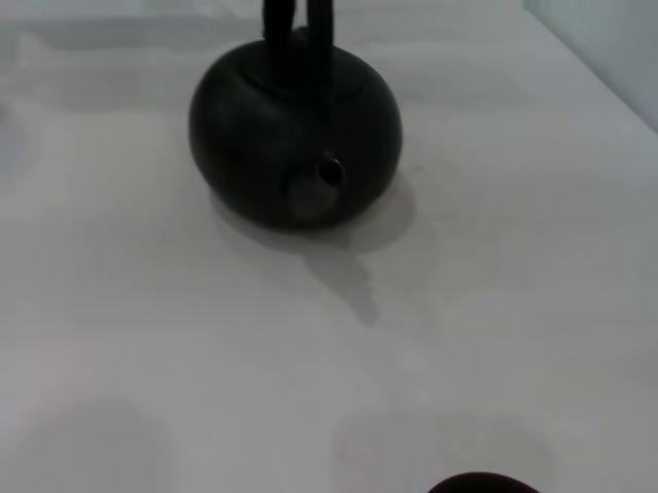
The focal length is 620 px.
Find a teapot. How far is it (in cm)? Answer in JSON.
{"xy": [295, 125], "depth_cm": 33.7}
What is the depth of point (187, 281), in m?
0.352
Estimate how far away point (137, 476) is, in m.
0.267
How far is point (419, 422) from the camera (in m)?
0.305
